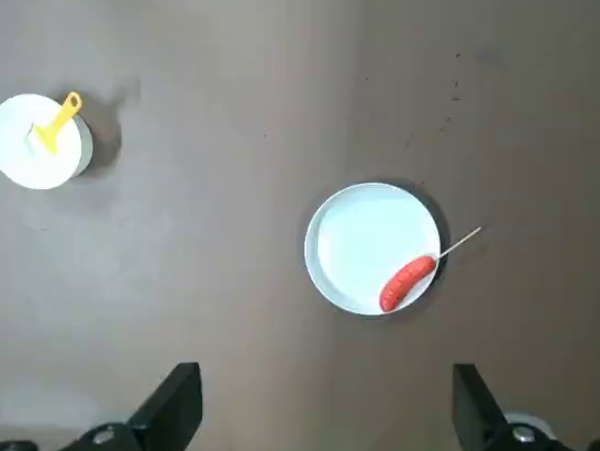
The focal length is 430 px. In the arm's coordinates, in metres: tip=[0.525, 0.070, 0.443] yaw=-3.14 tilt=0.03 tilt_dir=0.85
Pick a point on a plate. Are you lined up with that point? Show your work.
Plate: at (371, 227)
Spot straight below the gripper: (354, 215)
Offset right in the picture ≈ 0.024 m
Offset up in the picture ≈ -0.017 m
Picture right, in the arm's axes = (cos(yaw), sin(yaw)) = (cos(-3.14), sin(-3.14)) = (-1.000, -0.002)
Picture up, in the arm's axes = (-sin(yaw), cos(yaw)) = (0.002, -1.000)
Move = offset right × picture right + offset up × picture up = 0.024 × (-1.000, -0.002) + (-0.017) × (0.002, -1.000) = (-0.024, 0.017) m
New position = tip + move = (0.525, 0.070) + (-0.024, 0.017) = (0.501, 0.087) m
Length of the move = √((-0.024)² + 0.017²) = 0.029 m
Lined up (within 0.02 m)? 0.029 ≥ 0.02, so no
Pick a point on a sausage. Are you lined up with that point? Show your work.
Sausage: at (419, 268)
Spot straight below the gripper: (354, 215)
Offset right in the picture ≈ 0.087 m
Offset up in the picture ≈ -0.070 m
Picture right, in the arm's axes = (cos(yaw), sin(yaw)) = (cos(-3.14), sin(-3.14)) = (-1.000, -0.002)
Picture up, in the arm's axes = (-sin(yaw), cos(yaw)) = (0.002, -1.000)
Move = offset right × picture right + offset up × picture up = 0.087 × (-1.000, -0.002) + (-0.070) × (0.002, -1.000) = (-0.087, 0.070) m
New position = tip + move = (0.525, 0.070) + (-0.087, 0.070) = (0.438, 0.140) m
Length of the move = √((-0.087)² + 0.070²) = 0.112 m
Lined up (within 0.02 m)? 0.112 ≥ 0.02, so no
